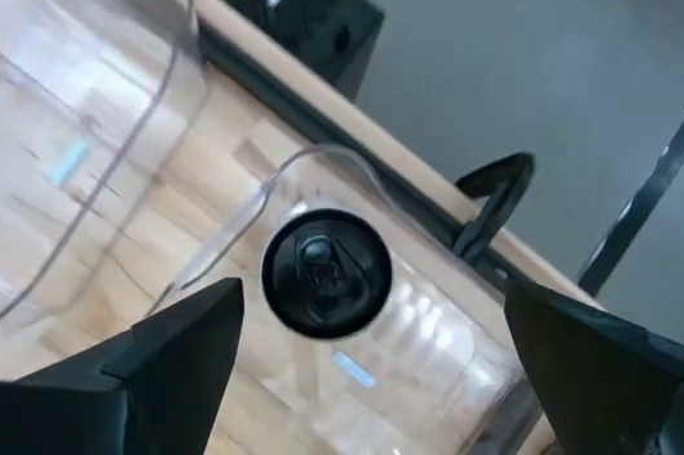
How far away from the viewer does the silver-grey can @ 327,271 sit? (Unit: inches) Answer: 6.8 inches
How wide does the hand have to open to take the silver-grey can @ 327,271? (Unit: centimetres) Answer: 5.3 centimetres
